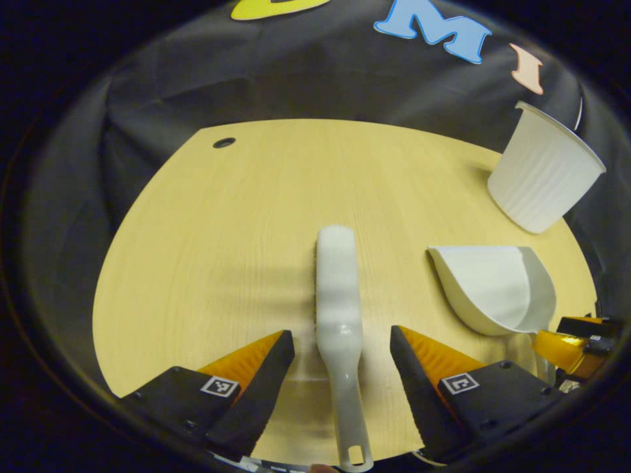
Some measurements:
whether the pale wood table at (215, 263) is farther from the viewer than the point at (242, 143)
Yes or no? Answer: No.
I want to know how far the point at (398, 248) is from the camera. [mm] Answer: Depth: 221 millimetres.
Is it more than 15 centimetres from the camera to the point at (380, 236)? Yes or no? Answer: Yes.
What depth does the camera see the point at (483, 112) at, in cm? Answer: Estimated at 36.8 centimetres.
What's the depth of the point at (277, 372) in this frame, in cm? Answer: I'd estimate 9.2 centimetres.
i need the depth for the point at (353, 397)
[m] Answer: 0.095 metres or so.
